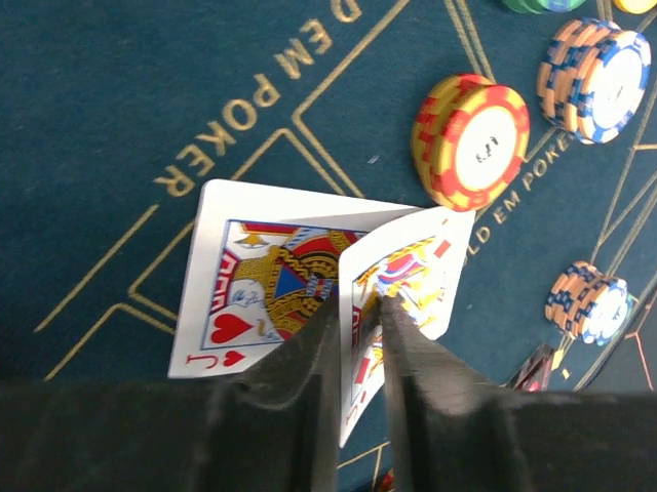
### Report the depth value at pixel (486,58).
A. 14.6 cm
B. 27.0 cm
A

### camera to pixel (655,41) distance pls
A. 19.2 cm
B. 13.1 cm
A

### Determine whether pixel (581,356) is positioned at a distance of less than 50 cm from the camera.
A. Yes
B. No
A

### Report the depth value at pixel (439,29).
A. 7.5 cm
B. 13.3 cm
B

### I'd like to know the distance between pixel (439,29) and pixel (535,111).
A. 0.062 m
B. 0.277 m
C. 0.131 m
A

